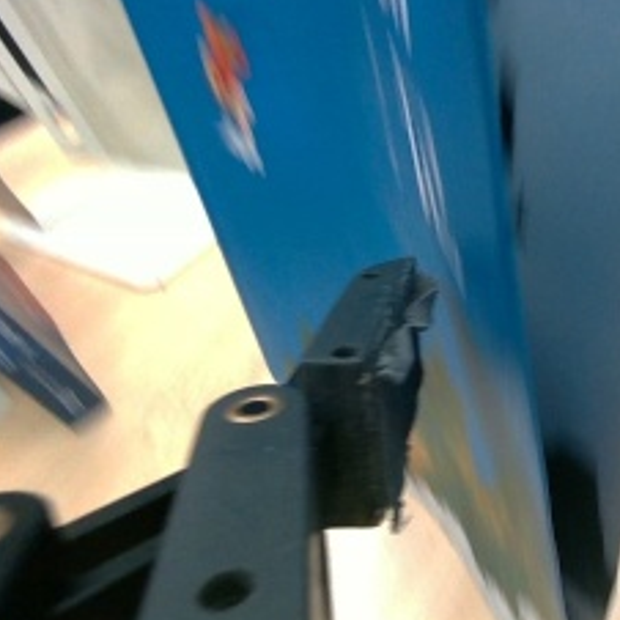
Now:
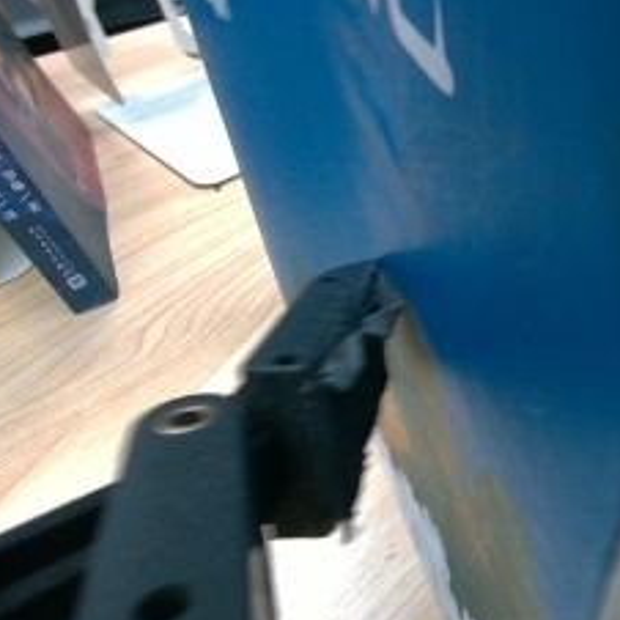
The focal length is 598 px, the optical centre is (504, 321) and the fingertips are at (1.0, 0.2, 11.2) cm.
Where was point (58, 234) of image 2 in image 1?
[42, 358]
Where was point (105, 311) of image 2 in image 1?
[101, 420]
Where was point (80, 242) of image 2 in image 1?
[59, 360]
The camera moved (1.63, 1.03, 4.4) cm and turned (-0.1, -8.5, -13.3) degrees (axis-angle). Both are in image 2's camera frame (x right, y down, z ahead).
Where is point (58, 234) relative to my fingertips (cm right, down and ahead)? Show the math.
Match in image 1: (42, 358)
Lens distortion: small
Corrected for the turn = (42, 358) rotated by (0.1, 8.5, 13.3) degrees = (173, 266)
Parallax in x = 173 - 58 = 115 px
Pixels from centre = 173 - 504 = -331 px
Depth = (focal length · move right - pixels from centre · move ahead) / parallax = (598 · 1.63 - (-331) · 4.4) / 115 = (974.74 - (-1456.4)) / 115 = 2431.14 / 115 = 21.1 cm
Right of the camera ≈ -15.9 cm
Down from the camera ≈ -3.1 cm
From the fingertips = (right, down, depth) - fingertips = (-15.9, -3.1, 21.1) - (1.0, 0.2, 11.2) = (-16.9, -3.3, 9.9) cm
Would the fingertips close on that exact spot? no
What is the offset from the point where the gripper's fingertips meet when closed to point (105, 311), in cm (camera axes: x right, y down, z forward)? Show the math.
Match in image 1: (101, 420)
Lens distortion: small
Corrected for the turn = (101, 420) rotated by (0.1, 8.5, 13.3) degrees = (208, 333)
Parallax in x = 208 - 105 = 103 px
Pixels from centre = 208 - 504 = -296 px
Depth = (focal length · move right - pixels from centre · move ahead) / parallax = (598 · 1.63 - (-296) · 4.4) / 103 = (974.74 - (-1302.4)) / 103 = 2277.14 / 103 = 22.1 cm
Right of the camera ≈ -14.9 cm
Down from the camera ≈ -0.4 cm
From the fingertips = (right, down, depth) - fingertips = (-14.9, -0.4, 22.1) - (1.0, 0.2, 11.2) = (-15.9, -0.6, 10.9) cm
Would the fingertips close on that exact spot? no
